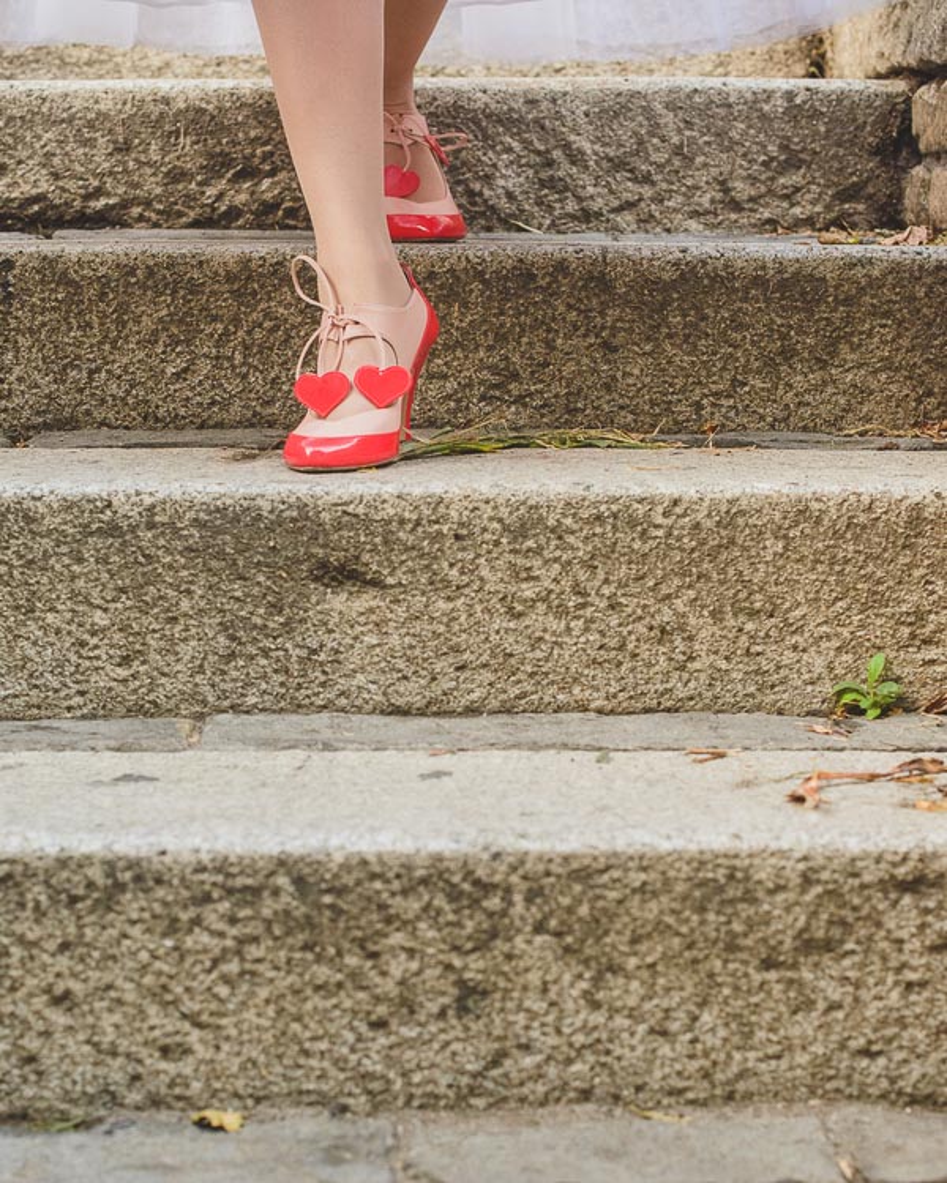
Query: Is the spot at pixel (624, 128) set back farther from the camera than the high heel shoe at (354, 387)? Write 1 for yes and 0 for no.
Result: 1
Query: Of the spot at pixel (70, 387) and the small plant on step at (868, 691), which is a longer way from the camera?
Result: The spot at pixel (70, 387) is the more distant one.
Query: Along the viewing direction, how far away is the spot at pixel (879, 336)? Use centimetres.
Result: It's roughly 159.4 cm from the lens.
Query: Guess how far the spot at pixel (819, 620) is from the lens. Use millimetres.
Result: Around 1359 mm.
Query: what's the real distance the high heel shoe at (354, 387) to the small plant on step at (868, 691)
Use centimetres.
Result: It's about 40.9 cm.
